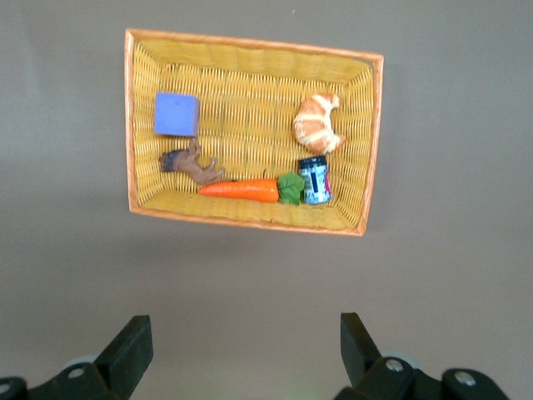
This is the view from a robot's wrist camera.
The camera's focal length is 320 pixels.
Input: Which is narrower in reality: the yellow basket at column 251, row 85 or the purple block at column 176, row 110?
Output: the purple block
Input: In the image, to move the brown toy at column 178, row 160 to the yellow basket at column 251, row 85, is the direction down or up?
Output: up
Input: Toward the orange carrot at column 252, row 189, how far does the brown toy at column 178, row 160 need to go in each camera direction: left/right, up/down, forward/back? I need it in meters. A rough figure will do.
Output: 0.12 meters right, 0.05 meters down and 0.01 meters forward
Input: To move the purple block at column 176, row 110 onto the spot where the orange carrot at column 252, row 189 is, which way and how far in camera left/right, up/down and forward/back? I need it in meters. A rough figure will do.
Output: 0.11 meters right, 0.12 meters down and 0.05 meters forward
